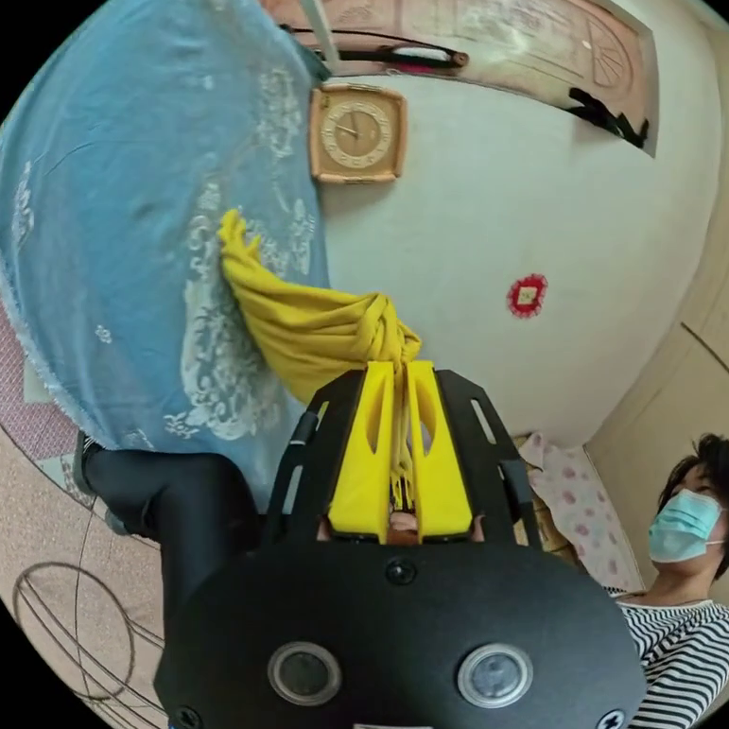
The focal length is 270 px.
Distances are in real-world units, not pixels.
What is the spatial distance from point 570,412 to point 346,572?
9.578 feet

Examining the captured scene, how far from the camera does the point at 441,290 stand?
136.0cm

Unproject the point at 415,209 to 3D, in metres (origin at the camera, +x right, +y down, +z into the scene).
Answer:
(0.218, -0.718, 1.093)

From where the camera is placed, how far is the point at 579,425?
2.263 m

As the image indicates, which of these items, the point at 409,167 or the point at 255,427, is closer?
the point at 255,427

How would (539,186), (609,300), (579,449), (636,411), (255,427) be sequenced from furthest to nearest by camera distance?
(579,449), (636,411), (609,300), (539,186), (255,427)

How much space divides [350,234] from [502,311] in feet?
3.190

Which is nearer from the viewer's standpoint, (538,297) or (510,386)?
(538,297)

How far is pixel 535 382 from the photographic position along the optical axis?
181.5 cm

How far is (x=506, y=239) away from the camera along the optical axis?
1154 mm

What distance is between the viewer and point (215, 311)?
0.363 m

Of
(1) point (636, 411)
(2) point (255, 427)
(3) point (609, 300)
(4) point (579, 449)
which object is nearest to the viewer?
(2) point (255, 427)

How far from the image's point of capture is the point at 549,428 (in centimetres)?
224.9

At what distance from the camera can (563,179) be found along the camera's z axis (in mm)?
904

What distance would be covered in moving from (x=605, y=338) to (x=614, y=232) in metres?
0.882

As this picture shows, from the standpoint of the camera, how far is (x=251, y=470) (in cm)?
45.6

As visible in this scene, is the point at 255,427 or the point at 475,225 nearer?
the point at 255,427

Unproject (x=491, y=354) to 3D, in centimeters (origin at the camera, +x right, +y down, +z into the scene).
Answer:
(84.0, -7.3, 163.4)

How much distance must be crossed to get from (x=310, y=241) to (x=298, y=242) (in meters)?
0.151

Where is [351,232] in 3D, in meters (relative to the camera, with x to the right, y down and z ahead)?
(-0.074, -0.622, 1.170)

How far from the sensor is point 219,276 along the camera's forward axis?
14.76 inches

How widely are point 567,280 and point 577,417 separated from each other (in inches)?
67.64

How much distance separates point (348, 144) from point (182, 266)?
931mm
